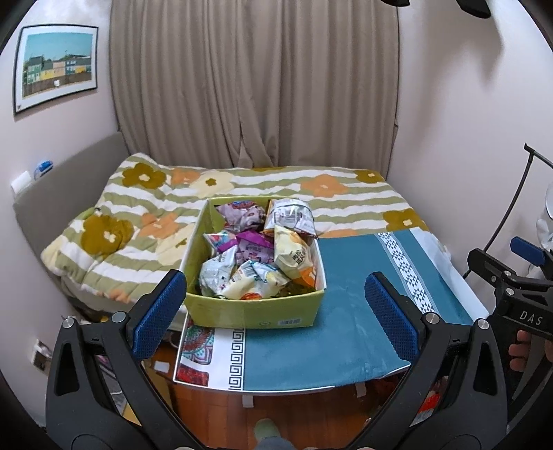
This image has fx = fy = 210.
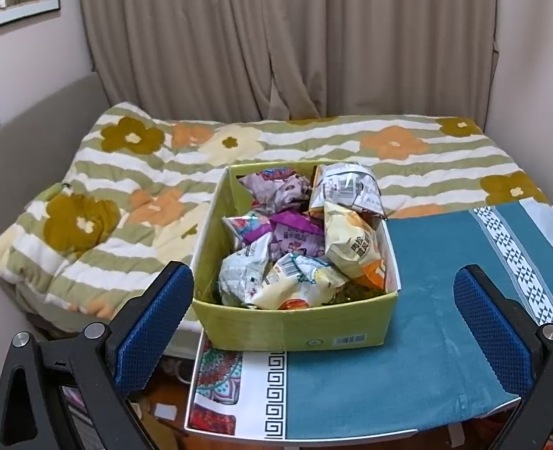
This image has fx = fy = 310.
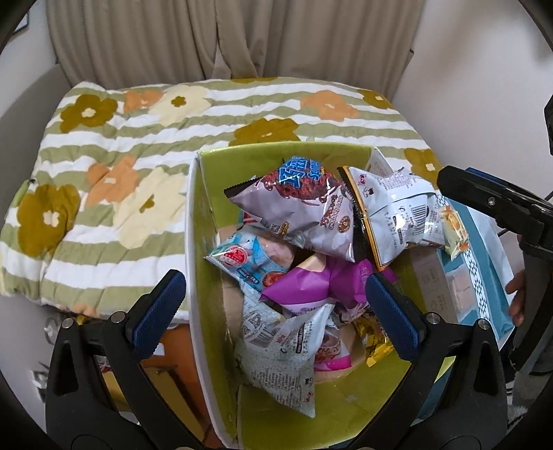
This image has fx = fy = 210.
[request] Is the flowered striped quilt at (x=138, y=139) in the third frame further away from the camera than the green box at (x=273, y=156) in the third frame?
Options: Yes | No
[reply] Yes
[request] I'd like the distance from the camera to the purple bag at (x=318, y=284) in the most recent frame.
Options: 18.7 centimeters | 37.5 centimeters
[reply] 18.7 centimeters
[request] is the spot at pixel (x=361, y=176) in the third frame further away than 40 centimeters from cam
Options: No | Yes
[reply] No
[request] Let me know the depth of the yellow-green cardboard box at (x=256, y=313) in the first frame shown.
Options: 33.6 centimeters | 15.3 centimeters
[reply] 33.6 centimeters
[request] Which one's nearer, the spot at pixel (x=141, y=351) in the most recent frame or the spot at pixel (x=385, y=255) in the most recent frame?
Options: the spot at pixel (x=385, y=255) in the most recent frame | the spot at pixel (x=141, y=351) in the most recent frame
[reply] the spot at pixel (x=141, y=351) in the most recent frame
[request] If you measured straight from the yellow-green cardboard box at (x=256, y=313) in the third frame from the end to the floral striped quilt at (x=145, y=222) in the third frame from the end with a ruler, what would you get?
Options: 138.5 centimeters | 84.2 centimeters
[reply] 84.2 centimeters
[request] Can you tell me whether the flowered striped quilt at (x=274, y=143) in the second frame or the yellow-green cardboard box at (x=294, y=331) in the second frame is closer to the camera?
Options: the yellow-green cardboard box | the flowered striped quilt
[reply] the yellow-green cardboard box
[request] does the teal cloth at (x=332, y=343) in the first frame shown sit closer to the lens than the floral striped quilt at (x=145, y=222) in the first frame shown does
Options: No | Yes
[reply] Yes
